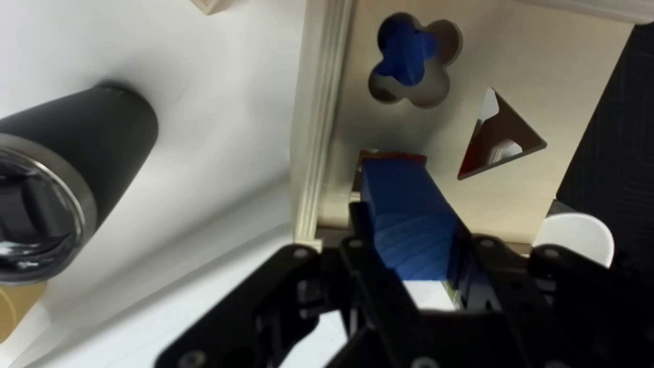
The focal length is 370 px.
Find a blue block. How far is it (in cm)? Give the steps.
Pixel: (412, 213)
Edge pixels: (371, 219), (457, 219)
Size in pixels = 457 - 371 = 86 px
Physical size: about 3.2 cm
Distance from the camera = focal length * physical size / size in pixels = 370 * 3.2 / 86 = 13.8 cm
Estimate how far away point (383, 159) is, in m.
0.187
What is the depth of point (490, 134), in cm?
21.2
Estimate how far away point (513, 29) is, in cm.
17.0
